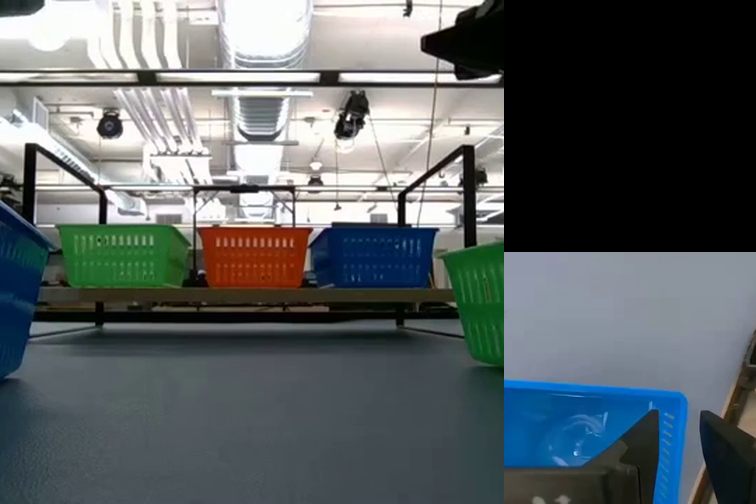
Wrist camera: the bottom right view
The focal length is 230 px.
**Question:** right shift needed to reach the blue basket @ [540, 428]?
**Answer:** No.

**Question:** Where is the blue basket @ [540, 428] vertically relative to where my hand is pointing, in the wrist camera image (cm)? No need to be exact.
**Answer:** Down 5 cm.

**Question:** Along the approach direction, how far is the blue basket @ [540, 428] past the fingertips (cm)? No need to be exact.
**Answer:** 7 cm.

